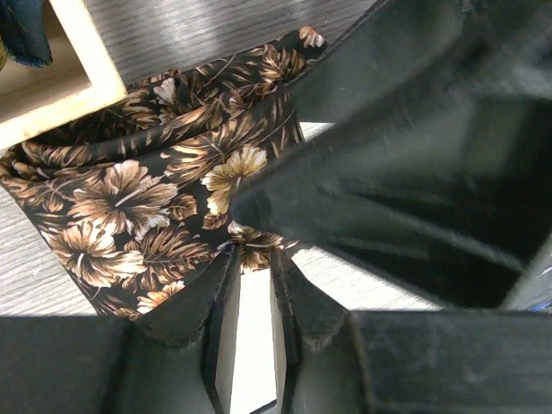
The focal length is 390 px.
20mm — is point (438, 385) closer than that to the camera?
no
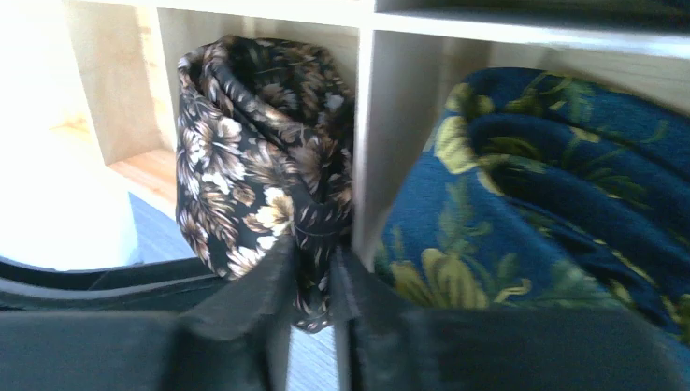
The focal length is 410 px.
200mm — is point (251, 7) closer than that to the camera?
yes
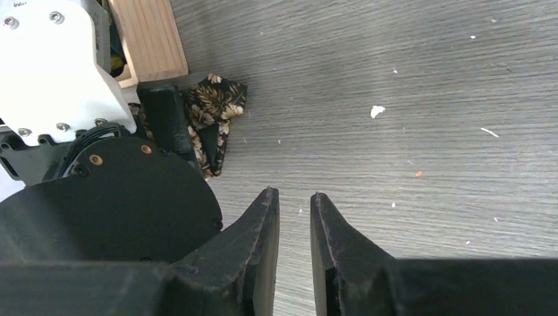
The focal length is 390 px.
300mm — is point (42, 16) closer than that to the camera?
yes
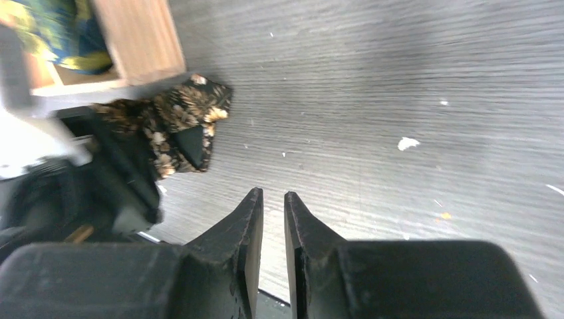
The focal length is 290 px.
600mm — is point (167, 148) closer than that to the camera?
yes
